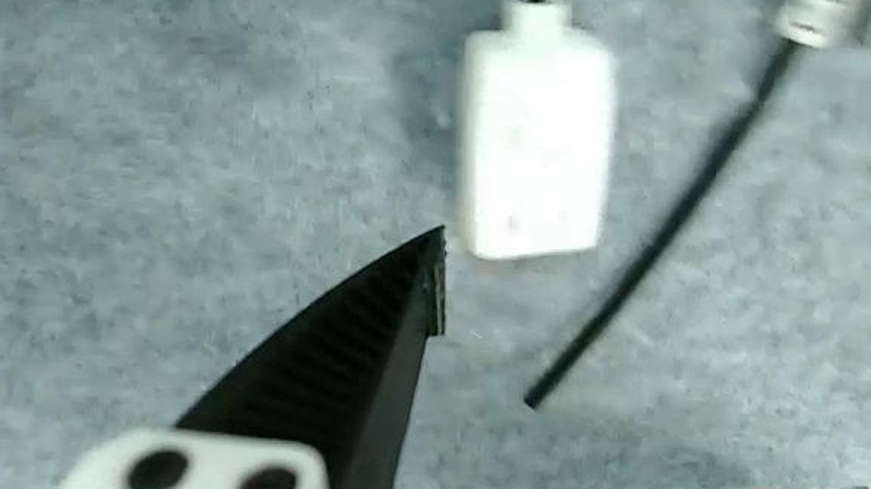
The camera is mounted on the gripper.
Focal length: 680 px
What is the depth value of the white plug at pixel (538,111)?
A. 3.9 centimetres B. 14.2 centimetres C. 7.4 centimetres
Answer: B
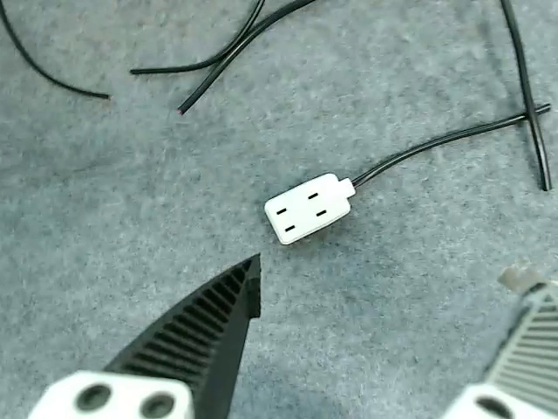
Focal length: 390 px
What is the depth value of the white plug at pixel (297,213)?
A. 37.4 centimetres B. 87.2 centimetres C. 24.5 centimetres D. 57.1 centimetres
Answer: C
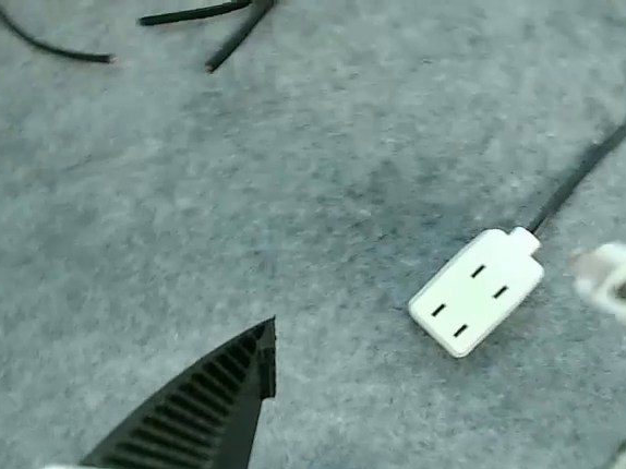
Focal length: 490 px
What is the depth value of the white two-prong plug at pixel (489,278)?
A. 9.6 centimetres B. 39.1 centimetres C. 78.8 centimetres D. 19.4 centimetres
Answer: D
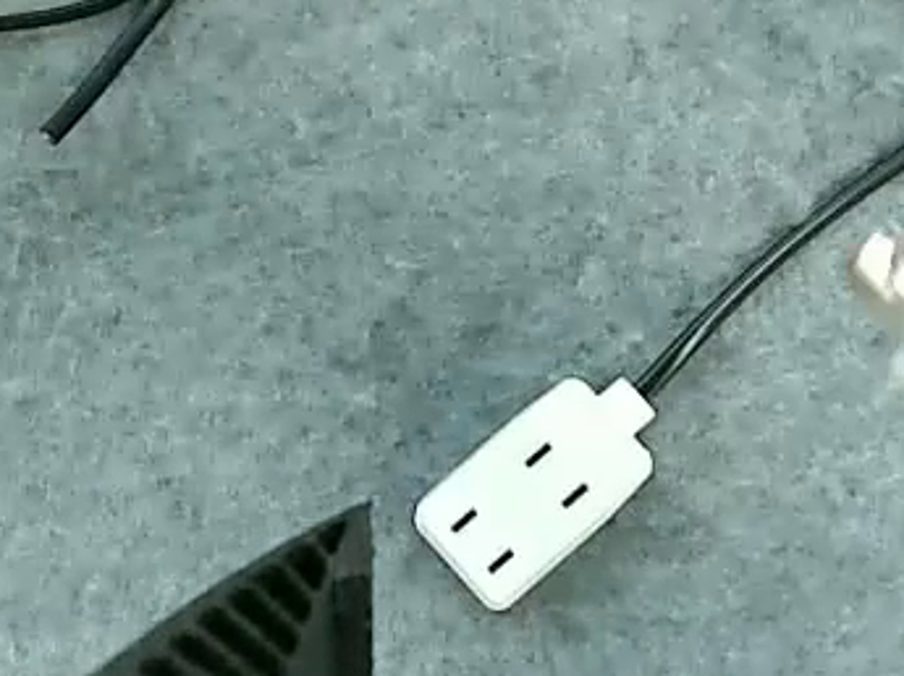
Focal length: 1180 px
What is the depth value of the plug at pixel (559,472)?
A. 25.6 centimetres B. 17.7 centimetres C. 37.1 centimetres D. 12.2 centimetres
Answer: A
